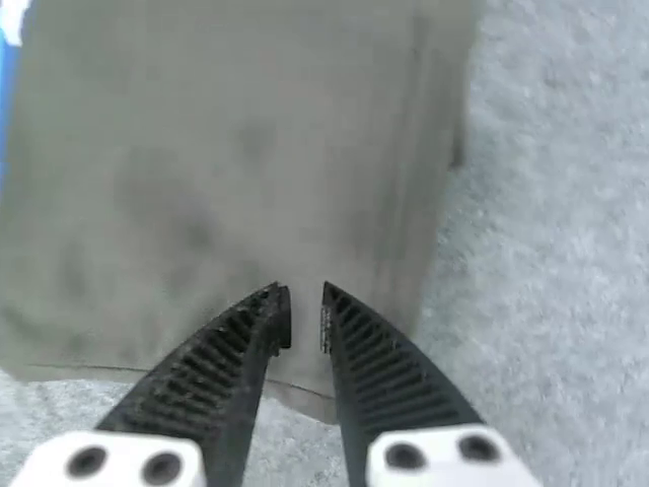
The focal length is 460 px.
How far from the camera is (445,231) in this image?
0.253 metres

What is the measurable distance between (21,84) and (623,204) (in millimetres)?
311

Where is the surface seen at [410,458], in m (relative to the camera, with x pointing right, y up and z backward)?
(0.015, -0.037, -0.077)

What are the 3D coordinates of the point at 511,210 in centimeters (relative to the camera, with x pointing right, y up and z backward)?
(10.7, 1.5, -25.6)

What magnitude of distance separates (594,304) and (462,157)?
0.386 feet

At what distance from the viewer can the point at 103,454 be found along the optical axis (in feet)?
0.244

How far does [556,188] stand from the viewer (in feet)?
0.846

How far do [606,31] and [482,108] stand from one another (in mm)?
82

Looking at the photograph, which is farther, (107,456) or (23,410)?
(23,410)

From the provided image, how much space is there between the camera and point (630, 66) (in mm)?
256

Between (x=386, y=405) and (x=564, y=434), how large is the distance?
0.803 feet

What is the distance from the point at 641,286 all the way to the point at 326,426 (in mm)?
201

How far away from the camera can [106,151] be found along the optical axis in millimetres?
202

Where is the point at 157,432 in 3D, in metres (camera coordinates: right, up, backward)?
(-0.029, -0.035, -0.082)

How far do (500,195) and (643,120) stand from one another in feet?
0.306

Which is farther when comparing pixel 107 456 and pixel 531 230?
pixel 531 230

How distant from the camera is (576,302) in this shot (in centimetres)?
26.8

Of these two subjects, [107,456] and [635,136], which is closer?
[107,456]

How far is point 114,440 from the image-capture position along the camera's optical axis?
0.248ft

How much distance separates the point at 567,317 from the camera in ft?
0.880

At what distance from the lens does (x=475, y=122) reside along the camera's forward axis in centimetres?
24.9
